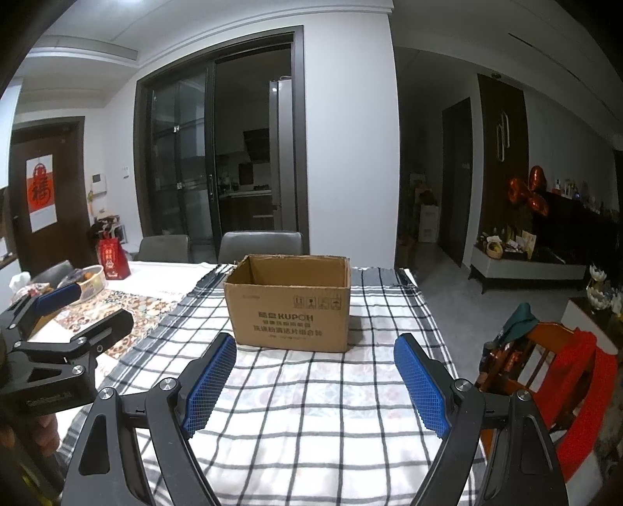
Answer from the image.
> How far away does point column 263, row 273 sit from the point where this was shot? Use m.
0.56 meters
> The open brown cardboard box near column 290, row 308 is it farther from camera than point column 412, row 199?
no
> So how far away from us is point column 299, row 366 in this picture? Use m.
0.42 meters
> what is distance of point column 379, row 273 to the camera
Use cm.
80 centimeters
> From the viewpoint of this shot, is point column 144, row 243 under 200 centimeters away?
yes
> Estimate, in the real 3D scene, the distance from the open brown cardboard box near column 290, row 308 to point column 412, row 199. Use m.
3.65 meters
